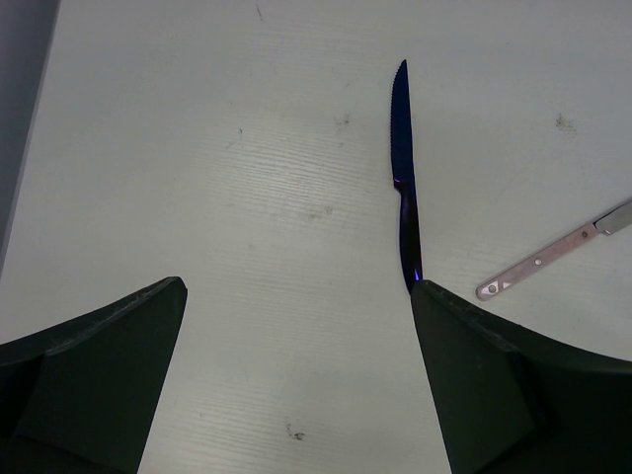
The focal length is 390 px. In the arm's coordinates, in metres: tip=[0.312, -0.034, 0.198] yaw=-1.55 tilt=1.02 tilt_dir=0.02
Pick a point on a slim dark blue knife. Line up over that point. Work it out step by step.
Slim dark blue knife: pixel (400, 101)
Spot straight below the gripper: (306, 292)
Gap right in the picture ≈ 0.083 m
Gap up in the picture ≈ 0.169 m
Picture right, in the arm's axes = (cos(yaw), sin(yaw)) = (cos(-1.55), sin(-1.55)) = (0.021, -1.000)
Picture up, in the arm's axes = (-sin(yaw), cos(yaw)) = (1.000, 0.021)
Move = gap right × picture right + gap up × picture up = 0.083 × (0.021, -1.000) + 0.169 × (1.000, 0.021) = (0.171, -0.079) m
Target = tip + move = (0.312, -0.034) + (0.171, -0.079) = (0.483, -0.113) m
Distance to move = √(0.171² + (-0.079)²) = 0.188 m
Lined up before moving (within 0.02 m)? 0.188 ≥ 0.02, so no
